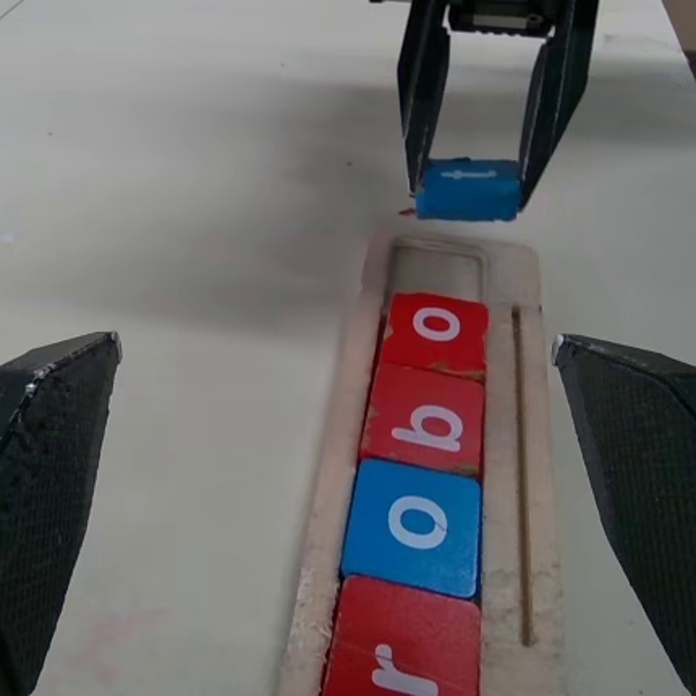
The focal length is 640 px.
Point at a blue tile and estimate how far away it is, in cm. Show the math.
Position in the image: (415, 522)
Edge pixels: (349, 515), (478, 540)
Size in pixels = √((478 − 349)² + (540 − 515)²) = 131 px
Actual size ≈ 2.9 cm
Distance = focal length × actual size / size in pixels = 640 × 2.9 / 131 = 14.2 cm
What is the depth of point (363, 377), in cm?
18.6
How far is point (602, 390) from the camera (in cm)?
9.1
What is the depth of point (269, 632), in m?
0.143
